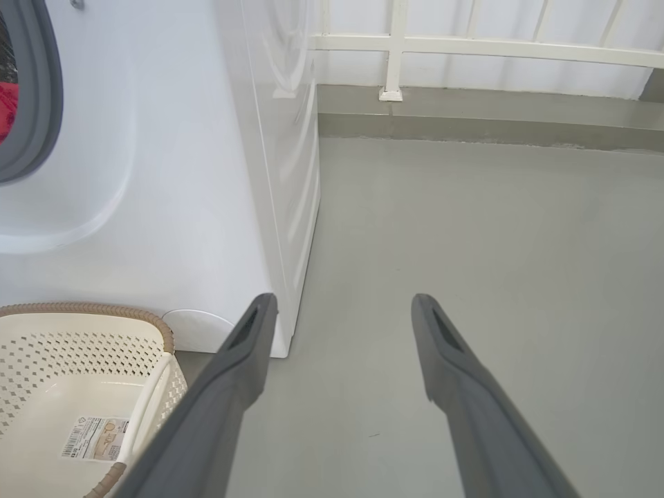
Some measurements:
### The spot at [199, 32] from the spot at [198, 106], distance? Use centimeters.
4.7cm

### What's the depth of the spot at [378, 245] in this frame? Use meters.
Maybe 0.718m.

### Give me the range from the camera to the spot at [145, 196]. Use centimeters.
30.9cm or so.

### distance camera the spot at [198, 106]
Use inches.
Close to 9.9in.

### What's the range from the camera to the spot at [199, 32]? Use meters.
Estimated at 0.220m.

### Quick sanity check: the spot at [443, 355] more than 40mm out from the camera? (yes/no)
yes

